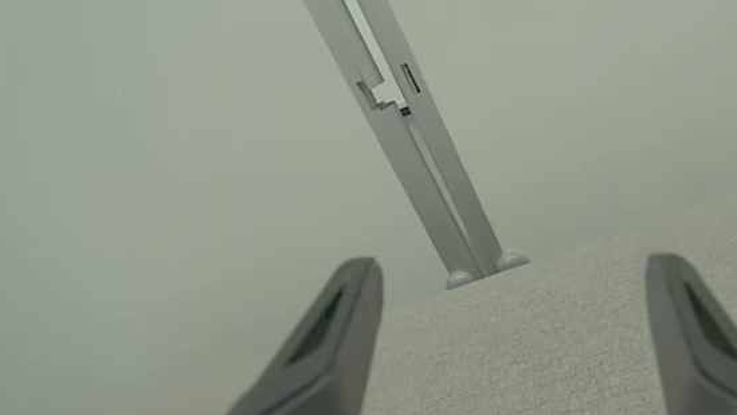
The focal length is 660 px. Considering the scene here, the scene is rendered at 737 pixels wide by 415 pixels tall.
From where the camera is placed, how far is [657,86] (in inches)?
26.45

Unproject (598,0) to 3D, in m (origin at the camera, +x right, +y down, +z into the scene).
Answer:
(0.234, -0.212, 0.654)

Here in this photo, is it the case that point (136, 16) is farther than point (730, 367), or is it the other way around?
point (136, 16)

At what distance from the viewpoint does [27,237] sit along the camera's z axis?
94.9 centimetres

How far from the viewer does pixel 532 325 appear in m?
0.40

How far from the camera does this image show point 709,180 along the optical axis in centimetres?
69.7

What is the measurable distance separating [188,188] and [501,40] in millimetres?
421

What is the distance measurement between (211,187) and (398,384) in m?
0.51

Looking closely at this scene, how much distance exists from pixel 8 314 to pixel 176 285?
26.5cm

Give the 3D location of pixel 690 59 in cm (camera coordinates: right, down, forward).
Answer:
(33.6, -15.6, 65.3)

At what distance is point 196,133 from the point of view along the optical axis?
2.720 feet

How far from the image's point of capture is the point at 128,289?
3.107 feet

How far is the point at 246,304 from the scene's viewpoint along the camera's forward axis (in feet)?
3.00

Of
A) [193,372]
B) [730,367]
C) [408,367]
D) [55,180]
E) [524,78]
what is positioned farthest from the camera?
[193,372]

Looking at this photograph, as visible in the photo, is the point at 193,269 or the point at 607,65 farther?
the point at 193,269

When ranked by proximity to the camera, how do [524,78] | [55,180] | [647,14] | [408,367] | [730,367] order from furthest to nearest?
[55,180] → [524,78] → [647,14] → [408,367] → [730,367]

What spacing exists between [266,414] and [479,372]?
0.32 meters

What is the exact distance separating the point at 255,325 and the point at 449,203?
32.2 cm

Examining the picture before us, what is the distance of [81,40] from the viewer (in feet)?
2.67

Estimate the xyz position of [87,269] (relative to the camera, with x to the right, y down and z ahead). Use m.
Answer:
(-0.362, 0.082, 0.948)

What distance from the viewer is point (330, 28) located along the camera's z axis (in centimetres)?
74.0

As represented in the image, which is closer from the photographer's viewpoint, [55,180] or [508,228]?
[508,228]

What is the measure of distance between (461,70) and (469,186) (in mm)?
136
